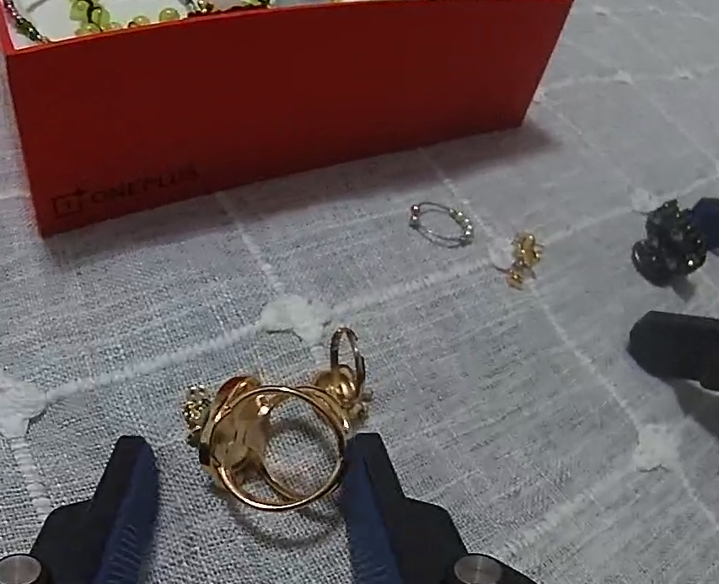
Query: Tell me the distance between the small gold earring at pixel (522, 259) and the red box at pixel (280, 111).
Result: 82 mm
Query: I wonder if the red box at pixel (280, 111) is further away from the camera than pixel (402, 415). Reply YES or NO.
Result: YES
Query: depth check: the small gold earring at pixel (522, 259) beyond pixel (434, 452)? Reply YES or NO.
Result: YES
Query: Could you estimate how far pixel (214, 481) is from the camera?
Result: 117 mm
